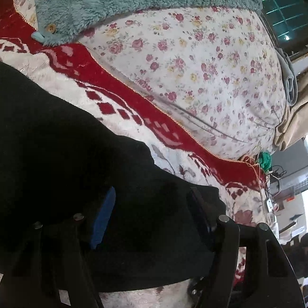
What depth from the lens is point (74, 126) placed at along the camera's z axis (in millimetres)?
111

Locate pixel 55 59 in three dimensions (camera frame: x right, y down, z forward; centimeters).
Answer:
(-14.6, -14.2, 14.8)

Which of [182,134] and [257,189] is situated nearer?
[182,134]

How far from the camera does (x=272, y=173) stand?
2.183ft

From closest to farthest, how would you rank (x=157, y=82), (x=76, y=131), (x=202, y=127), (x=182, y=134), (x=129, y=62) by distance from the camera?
1. (x=76, y=131)
2. (x=129, y=62)
3. (x=157, y=82)
4. (x=182, y=134)
5. (x=202, y=127)

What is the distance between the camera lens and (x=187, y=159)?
0.301m

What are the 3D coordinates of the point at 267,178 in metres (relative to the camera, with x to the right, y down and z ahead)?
(0.673, 0.141, 0.660)

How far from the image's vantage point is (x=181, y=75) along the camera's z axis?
1.087 feet

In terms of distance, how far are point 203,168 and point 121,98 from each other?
0.262 meters

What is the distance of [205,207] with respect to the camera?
0.086 metres

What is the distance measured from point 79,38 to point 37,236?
35.0cm

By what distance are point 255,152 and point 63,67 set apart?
0.808 m

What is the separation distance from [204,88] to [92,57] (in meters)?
0.303

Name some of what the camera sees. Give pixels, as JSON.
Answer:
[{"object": "black pants", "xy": [40, 151]}]

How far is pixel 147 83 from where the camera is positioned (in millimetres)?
321

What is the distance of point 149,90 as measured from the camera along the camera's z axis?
0.333 m

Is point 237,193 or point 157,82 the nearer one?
point 157,82

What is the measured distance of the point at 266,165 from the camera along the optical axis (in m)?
0.657
